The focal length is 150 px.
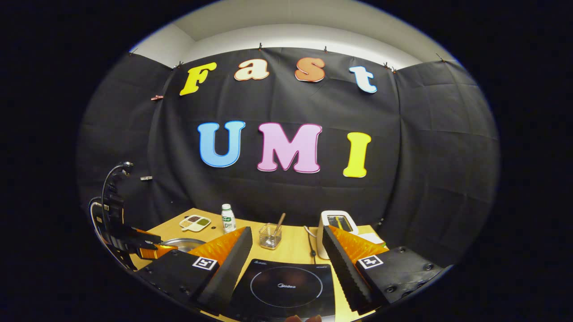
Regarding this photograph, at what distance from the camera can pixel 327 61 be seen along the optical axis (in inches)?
33.61

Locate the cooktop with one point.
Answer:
(286, 284)

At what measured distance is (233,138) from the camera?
0.837m

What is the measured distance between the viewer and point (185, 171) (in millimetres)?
789

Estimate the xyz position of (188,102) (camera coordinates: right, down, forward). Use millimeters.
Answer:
(-706, -505, 764)

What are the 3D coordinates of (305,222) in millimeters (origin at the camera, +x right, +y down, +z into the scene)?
(119, 423, 864)

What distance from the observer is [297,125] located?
2.836 ft

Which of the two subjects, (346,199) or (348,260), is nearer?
(348,260)

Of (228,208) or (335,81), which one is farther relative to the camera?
(335,81)

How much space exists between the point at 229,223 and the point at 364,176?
835 millimetres

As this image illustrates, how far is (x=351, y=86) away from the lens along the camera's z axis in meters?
0.844

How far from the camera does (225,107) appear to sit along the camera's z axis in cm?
81.3

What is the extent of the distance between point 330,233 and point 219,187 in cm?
90.0

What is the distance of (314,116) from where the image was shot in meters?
0.857

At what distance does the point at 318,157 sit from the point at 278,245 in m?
0.598

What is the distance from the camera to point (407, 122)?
768mm

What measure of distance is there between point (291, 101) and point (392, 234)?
1293 millimetres

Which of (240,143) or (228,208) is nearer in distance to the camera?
(228,208)
